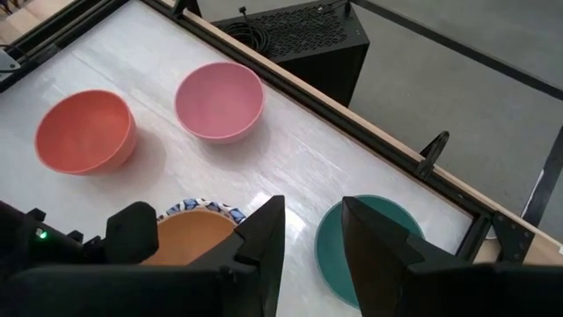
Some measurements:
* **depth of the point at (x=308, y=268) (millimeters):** 422
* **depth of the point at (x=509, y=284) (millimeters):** 35
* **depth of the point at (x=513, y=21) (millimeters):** 1811
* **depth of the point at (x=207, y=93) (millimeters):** 529
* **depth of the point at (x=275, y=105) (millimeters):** 547
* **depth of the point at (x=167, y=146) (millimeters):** 519
